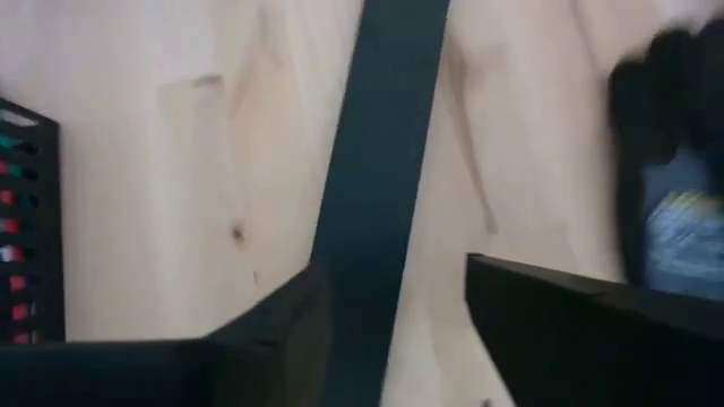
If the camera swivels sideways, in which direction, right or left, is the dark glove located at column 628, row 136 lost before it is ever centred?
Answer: Left.
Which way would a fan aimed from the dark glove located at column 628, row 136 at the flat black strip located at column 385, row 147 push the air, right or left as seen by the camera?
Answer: Left.
